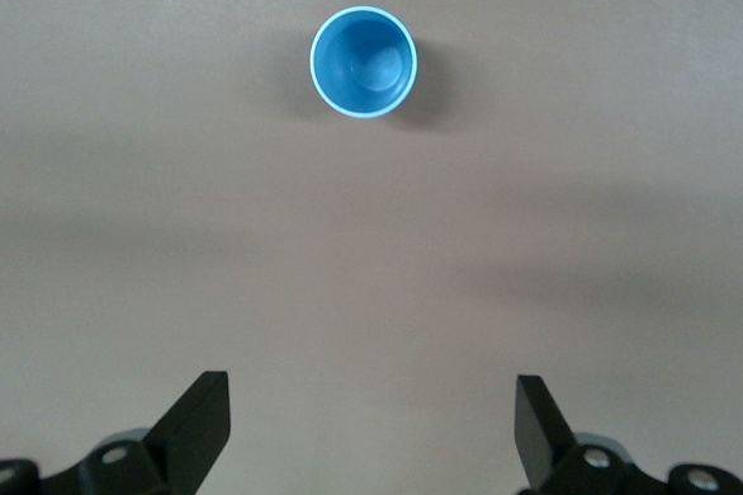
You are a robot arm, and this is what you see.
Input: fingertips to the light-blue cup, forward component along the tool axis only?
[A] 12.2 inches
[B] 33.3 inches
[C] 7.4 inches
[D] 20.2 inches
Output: [A] 12.2 inches
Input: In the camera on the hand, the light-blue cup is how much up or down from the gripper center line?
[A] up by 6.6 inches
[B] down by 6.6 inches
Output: [A] up by 6.6 inches
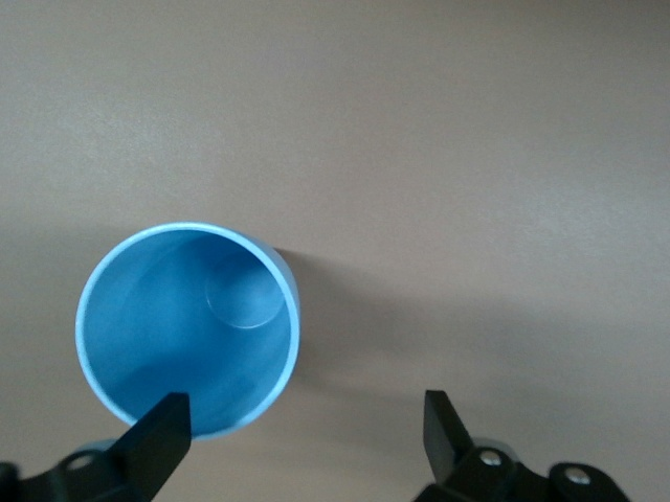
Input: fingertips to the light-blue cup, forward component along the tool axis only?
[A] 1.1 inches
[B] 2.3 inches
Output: [B] 2.3 inches
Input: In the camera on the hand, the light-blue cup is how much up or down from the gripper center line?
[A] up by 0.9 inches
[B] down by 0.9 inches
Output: [A] up by 0.9 inches
